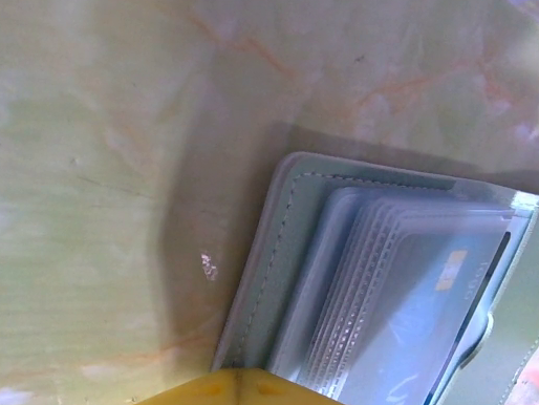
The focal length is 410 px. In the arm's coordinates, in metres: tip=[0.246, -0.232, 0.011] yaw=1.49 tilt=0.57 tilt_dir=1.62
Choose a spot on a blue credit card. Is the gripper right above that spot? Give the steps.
Blue credit card: at (418, 335)
Going straight down, the gripper lands at: (238, 364)
Gap right in the picture ≈ 0.046 m
Gap up in the picture ≈ -0.001 m
Picture right, in the arm's axes = (cos(yaw), sin(yaw)) = (cos(1.49), sin(1.49)) = (0.081, 0.997)
Picture up, in the arm's axes = (-sin(yaw), cos(yaw)) = (-0.997, 0.081)
Move = gap right × picture right + gap up × picture up = 0.046 × (0.081, 0.997) + (-0.001) × (-0.997, 0.081) = (0.005, 0.046) m
Target = tip + move = (0.246, -0.232) + (0.005, 0.046) = (0.251, -0.186) m
Length of the move = √(0.005² + 0.046²) = 0.046 m
Lined up (within 0.02 m)? 0.046 ≥ 0.02, so no
